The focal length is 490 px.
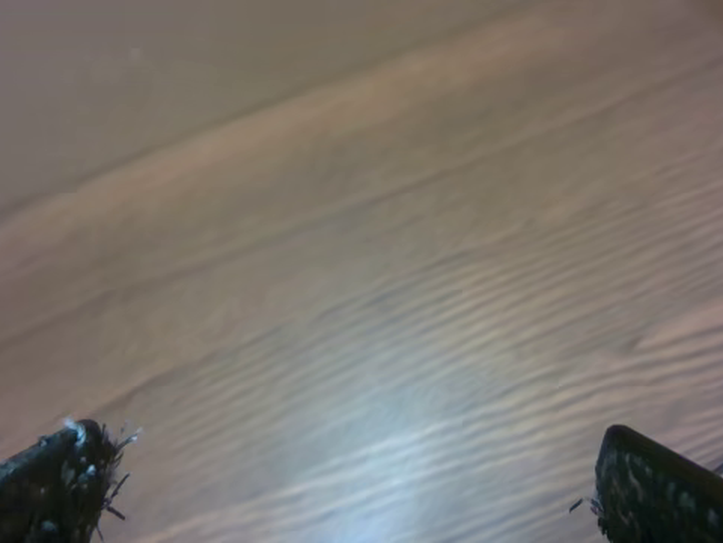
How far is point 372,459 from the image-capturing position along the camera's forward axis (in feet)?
1.156

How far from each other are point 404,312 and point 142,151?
344mm

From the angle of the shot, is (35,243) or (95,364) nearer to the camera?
(95,364)

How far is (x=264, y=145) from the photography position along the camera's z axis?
50.9cm

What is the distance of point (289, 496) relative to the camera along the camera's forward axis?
35.1 cm

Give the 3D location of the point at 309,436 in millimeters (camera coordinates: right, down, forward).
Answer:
(-39, 124, 367)

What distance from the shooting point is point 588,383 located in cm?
34.9

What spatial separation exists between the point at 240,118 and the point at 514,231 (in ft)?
1.039

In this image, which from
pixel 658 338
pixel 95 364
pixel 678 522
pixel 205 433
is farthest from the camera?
pixel 95 364

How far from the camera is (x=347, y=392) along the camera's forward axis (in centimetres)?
37.7

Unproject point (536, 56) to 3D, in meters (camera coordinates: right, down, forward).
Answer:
(0.180, -0.220, 0.497)

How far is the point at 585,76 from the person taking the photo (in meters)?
0.475

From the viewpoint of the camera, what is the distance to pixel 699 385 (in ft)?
1.101

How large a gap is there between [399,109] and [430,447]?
0.327m

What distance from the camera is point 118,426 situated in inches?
15.66

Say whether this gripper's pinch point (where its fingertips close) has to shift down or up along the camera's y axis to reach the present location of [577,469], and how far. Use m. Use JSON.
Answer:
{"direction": "down", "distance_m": 0.098}

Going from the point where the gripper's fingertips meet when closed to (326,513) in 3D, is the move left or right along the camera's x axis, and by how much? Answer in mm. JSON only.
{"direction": "left", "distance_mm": 25}

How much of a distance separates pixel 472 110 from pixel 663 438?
0.325m

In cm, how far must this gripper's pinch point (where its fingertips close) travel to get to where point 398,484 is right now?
27.3

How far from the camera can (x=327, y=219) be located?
0.453 metres

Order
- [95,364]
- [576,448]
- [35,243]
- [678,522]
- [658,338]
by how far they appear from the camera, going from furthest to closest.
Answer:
[35,243]
[95,364]
[658,338]
[576,448]
[678,522]

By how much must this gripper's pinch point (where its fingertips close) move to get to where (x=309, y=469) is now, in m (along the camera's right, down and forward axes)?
(-0.038, 0.110, 0.262)

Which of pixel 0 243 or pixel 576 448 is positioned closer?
pixel 576 448

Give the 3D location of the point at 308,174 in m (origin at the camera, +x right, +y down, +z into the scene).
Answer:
(-0.053, -0.096, 0.481)

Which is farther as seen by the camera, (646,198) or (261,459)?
(646,198)

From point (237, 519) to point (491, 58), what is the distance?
1.593 feet

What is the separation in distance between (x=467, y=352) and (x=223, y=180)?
0.972ft
